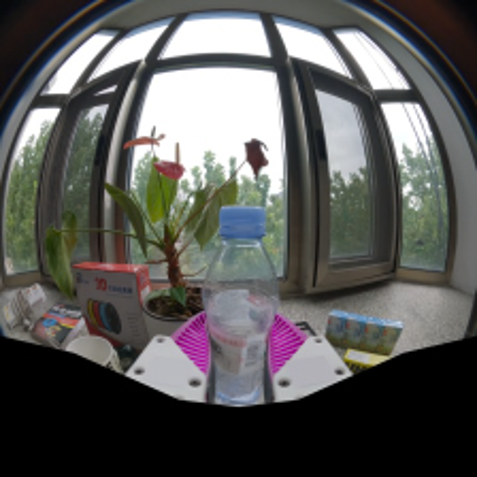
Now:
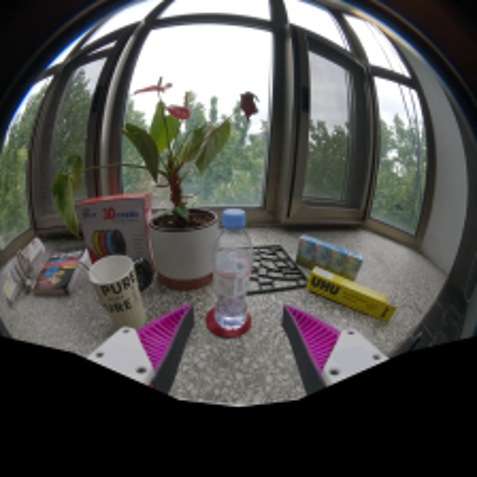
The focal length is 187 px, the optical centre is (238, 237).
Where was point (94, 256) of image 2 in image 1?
[90, 325]
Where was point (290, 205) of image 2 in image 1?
[316, 272]
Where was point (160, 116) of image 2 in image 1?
[155, 174]
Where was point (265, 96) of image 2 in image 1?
[277, 148]
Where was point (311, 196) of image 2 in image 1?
[339, 258]
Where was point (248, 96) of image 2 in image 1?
[253, 145]
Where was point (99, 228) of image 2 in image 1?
[92, 297]
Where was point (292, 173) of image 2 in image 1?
[316, 235]
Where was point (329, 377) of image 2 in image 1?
on the gripper
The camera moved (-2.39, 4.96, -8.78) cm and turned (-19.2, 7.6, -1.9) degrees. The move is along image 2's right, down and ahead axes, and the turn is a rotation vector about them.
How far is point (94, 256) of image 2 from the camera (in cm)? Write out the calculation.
Same point in image 1: (90, 325)
Lens distortion: too large to triangulate
Depth by eye ≈ 40.6 cm
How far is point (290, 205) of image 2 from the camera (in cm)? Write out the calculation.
Same point in image 1: (316, 272)
Lens distortion: too large to triangulate
Depth by eye ≈ 76.4 cm
